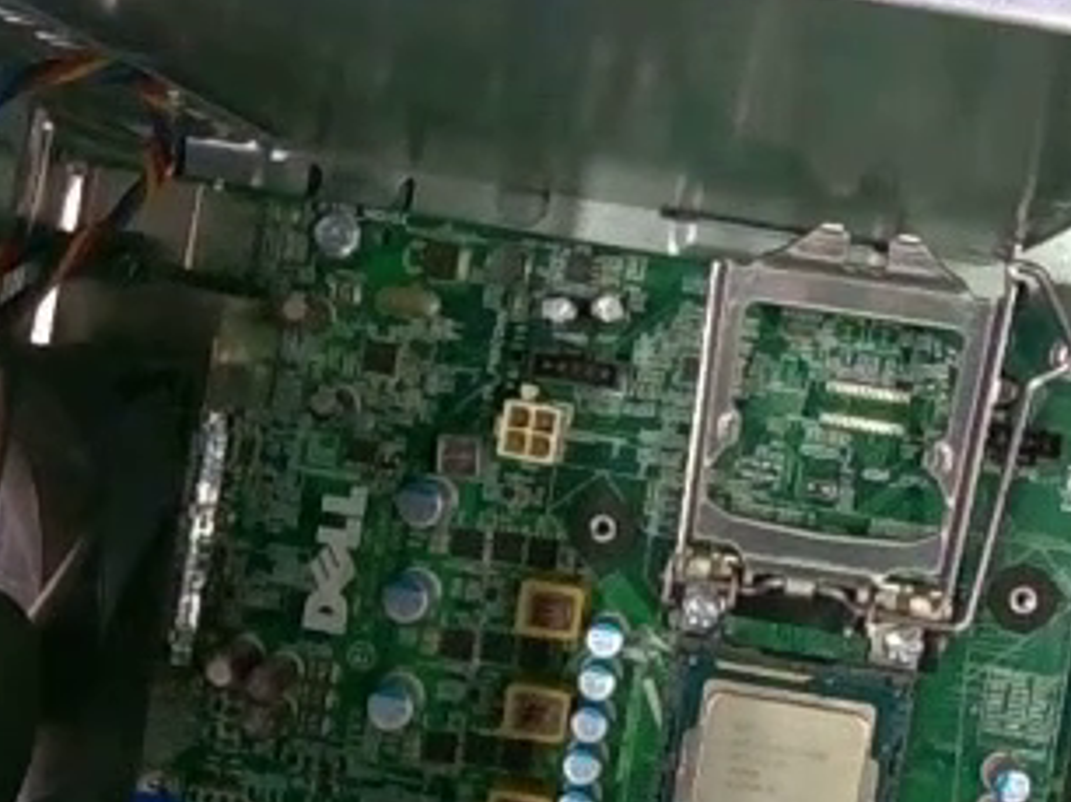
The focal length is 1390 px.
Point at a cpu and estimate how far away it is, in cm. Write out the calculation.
Position in the image: (775, 772)
Edge pixels: (681, 768), (872, 795)
Size in pixels = sqrt((872 - 681)^2 + (795 - 768)^2) = 193 px
True size: about 3.4 cm
Distance from the camera = focal length * true size / size in pixels = 1390 * 3.4 / 193 = 24.5 cm
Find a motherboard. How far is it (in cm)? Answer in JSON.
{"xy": [390, 684], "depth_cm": 24.2}
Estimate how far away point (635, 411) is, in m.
0.245
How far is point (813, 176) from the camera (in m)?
0.188
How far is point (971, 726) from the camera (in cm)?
24.4
